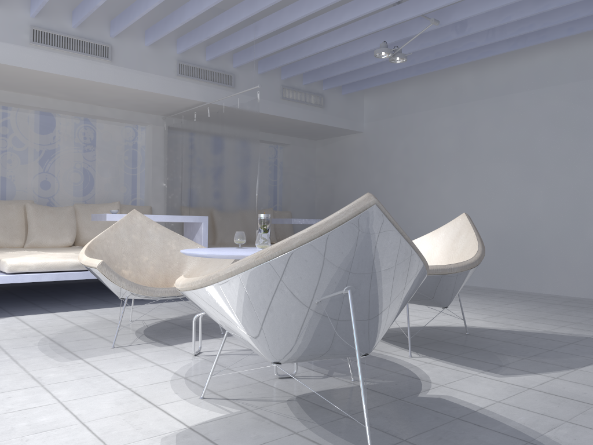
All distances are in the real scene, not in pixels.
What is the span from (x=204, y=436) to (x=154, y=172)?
5079 millimetres

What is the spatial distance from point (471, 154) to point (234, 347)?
424 centimetres

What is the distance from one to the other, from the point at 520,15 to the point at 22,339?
176 inches

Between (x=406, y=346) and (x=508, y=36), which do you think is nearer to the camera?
(x=406, y=346)

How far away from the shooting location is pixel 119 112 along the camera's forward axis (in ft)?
19.7

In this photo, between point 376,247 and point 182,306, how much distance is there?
291 centimetres

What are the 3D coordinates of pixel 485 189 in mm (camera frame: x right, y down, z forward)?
(2145, -378, 5825)

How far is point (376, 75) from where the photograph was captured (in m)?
6.05

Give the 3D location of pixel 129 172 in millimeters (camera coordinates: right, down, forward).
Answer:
(-2049, -607, 6299)

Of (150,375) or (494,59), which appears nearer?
(150,375)

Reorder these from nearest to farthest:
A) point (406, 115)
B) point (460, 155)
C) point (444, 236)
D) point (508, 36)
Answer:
point (444, 236)
point (508, 36)
point (460, 155)
point (406, 115)

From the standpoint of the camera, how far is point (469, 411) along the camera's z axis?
1.86m

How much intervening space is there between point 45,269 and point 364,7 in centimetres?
324

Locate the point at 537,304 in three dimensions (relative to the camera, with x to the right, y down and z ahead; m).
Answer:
(2.12, 0.72, 4.53)

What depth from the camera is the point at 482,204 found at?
5.85 metres

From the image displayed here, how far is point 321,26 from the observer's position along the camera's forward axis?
472 centimetres

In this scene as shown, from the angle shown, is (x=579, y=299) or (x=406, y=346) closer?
(x=406, y=346)

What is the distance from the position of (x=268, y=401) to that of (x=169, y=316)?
195 centimetres

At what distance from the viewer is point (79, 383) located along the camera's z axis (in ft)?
6.94

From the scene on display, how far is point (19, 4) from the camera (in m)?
4.44

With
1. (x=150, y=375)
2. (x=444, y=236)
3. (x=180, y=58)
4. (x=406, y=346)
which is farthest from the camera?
(x=180, y=58)

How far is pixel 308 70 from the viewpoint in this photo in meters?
5.91

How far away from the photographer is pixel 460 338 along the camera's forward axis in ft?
10.2
